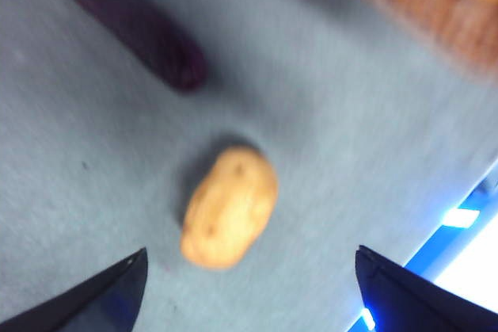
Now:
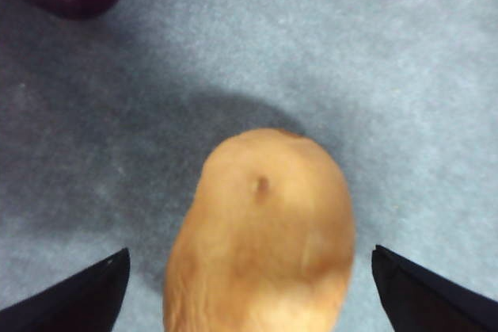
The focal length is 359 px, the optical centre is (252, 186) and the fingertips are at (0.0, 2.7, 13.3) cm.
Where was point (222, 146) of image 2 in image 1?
[226, 153]
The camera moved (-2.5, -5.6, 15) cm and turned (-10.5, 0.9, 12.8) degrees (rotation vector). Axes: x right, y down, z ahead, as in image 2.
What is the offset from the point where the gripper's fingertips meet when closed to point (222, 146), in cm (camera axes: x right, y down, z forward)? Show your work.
In image 1: (226, 153)
Lens distortion: small
Without the rotation = (226, 153) rotated by (10.5, -0.9, -12.8) degrees = (205, 93)
Disparity in y = 93 - 146 = -53 px
Pixels from centre = 93 - 186 = -93 px
Depth = (focal length × move down - pixels from centre × move ahead) / disparity = (359 × (-5.6) - (-93) × 15) / (-53) = (-2010.4 - (-1395)) / (-53) = -615.4 / (-53) = 11.6 cm
Right of the camera = (x - centre x) × depth / focal length = (222 - 252) × 11.6 / 359 = -1.0 cm
Down from the camera = (y - centre y) × depth / focal length = (146 - 186) × 11.6 / 359 = -1.3 cm
Offset = (right, down, depth) - fingertips = (-1.0, -1.3, 11.6) - (0.0, 2.7, 13.3) = (-1.0, -4.0, -1.7) cm
Between the fingers? no
